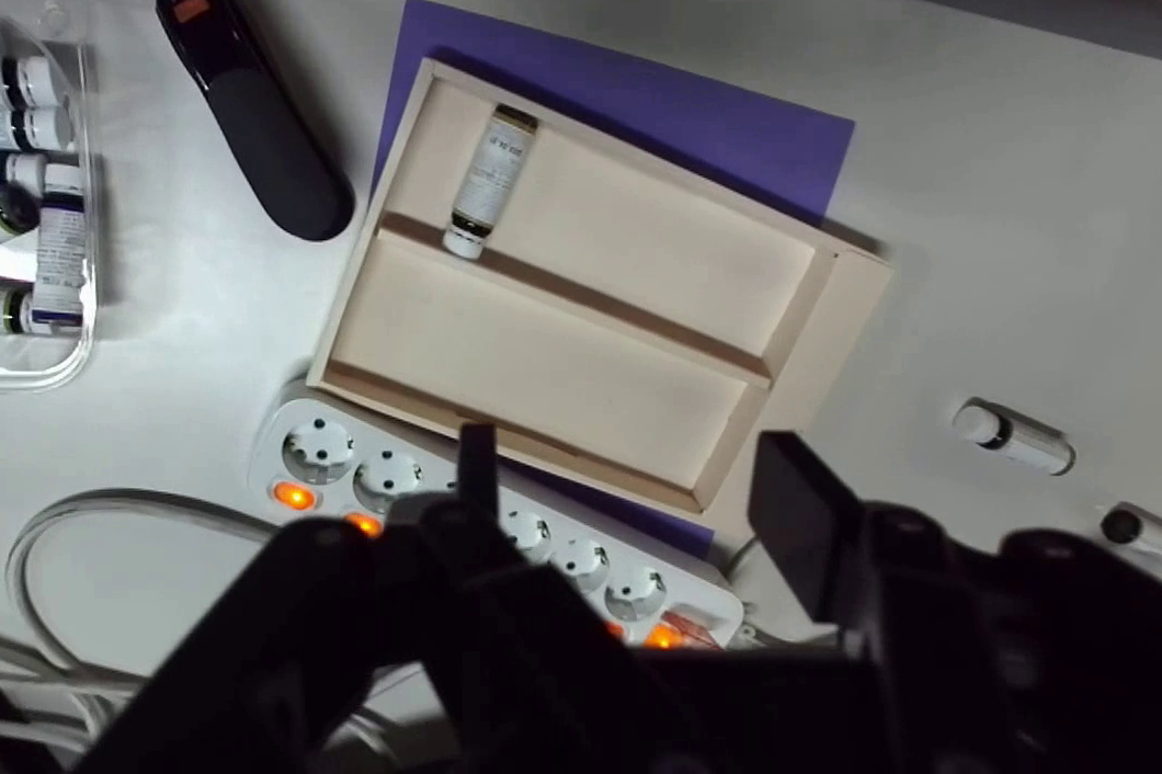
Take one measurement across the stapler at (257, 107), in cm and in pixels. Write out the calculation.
Real size ≈ 3.6 cm
Edge pixels: (222, 130), (287, 89)
Apparent size = √((287 - 222)² + (130 - 89)²) = 77 px
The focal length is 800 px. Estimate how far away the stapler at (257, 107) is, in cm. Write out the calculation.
Depth = focal length × real size / apparent size = 800 × 3.6 / 77 = 37.4 cm
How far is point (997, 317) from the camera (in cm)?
50.9
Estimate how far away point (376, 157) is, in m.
0.43
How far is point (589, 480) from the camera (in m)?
0.48
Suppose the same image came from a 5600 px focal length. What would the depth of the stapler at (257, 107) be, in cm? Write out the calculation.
Depth = focal length × real size / apparent size = 5600 × 3.6 / 77 = 261.8 cm
